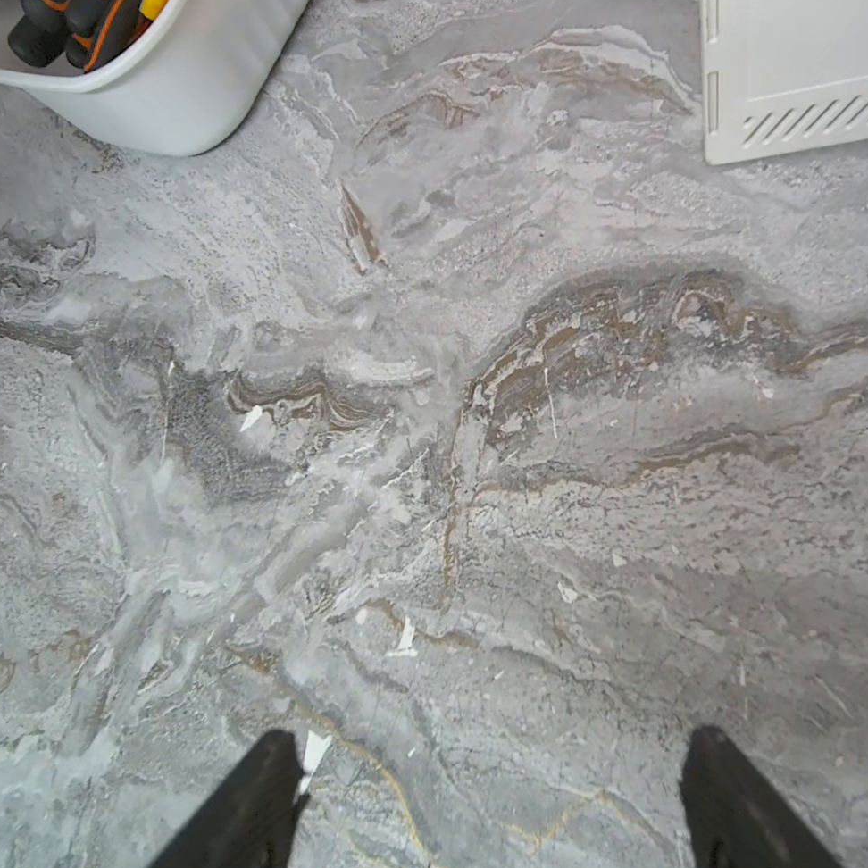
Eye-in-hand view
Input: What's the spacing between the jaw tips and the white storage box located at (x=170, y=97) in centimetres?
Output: About 34.5 cm
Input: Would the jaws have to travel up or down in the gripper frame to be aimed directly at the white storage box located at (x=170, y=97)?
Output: Up
